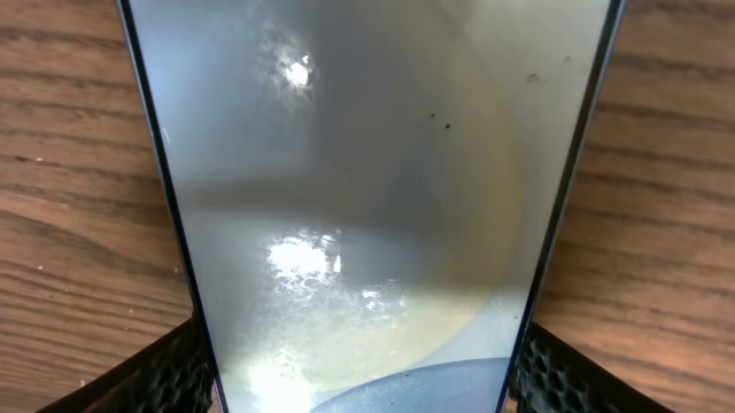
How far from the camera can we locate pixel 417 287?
0.270 ft

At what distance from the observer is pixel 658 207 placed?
0.258 feet

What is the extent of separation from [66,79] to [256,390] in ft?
0.27

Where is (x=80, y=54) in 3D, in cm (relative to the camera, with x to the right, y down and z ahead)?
(-5.5, -2.9, 7.0)

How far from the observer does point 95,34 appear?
68mm

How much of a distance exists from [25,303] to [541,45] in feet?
0.45

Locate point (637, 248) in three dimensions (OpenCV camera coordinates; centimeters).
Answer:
(6.1, 0.9, 8.3)

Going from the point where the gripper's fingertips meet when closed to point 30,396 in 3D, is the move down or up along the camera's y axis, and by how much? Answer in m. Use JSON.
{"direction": "down", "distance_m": 0.026}

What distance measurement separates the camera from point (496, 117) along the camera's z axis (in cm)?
6.7

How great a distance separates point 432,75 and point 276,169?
34 millimetres

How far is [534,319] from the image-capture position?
9.4 cm

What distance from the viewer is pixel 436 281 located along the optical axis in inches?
3.21

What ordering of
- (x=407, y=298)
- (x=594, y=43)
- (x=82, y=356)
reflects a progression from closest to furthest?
(x=594, y=43), (x=407, y=298), (x=82, y=356)

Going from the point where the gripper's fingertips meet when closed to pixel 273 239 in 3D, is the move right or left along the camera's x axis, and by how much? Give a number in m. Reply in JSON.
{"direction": "left", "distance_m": 0.019}

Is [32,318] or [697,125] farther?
[32,318]

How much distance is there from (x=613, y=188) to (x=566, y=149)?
1.8 cm

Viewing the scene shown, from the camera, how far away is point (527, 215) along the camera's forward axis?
2.94 inches

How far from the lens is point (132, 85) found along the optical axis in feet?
0.24

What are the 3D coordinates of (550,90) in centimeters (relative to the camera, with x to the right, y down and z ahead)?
(3.1, -2.0, 6.4)

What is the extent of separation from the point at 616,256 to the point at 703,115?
0.03m

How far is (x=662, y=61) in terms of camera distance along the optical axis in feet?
0.22

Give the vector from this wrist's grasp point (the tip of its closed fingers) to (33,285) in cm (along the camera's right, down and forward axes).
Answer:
(-8.6, -1.4, 0.1)

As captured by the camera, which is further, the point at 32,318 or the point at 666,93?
the point at 32,318

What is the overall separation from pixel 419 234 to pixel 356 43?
38 millimetres

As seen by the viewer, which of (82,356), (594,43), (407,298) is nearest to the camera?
(594,43)

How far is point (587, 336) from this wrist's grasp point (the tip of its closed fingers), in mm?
58

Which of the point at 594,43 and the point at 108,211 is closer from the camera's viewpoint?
the point at 594,43
